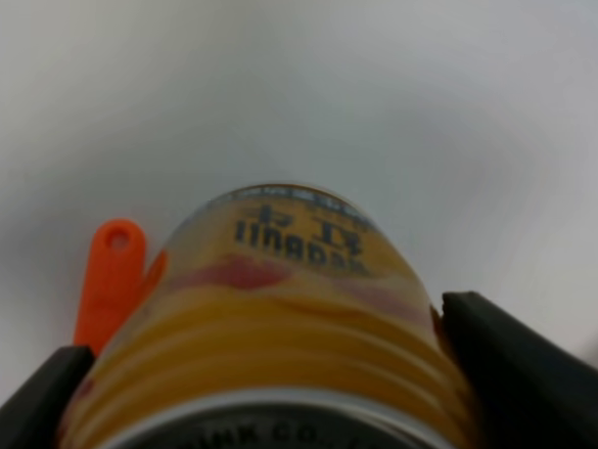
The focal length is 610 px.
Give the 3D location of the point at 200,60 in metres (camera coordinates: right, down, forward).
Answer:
(-0.029, -0.048, 0.181)

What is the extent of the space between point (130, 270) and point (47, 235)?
2.5cm

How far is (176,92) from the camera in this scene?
178 mm

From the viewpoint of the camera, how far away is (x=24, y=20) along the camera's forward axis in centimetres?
17.8

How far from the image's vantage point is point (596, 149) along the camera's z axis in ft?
0.626

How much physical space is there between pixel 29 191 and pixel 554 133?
15.4 cm

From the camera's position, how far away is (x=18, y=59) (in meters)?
0.175

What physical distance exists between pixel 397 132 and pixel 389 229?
1.17 inches

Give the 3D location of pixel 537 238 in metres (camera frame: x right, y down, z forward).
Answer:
(0.070, 0.004, 0.182)

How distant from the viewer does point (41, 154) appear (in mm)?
170

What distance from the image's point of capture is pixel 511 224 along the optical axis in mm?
182

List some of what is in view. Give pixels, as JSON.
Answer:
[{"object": "can", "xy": [272, 289]}]

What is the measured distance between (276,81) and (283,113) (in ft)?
0.033

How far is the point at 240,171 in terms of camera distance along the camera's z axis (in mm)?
176

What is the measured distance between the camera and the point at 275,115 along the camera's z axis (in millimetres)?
181
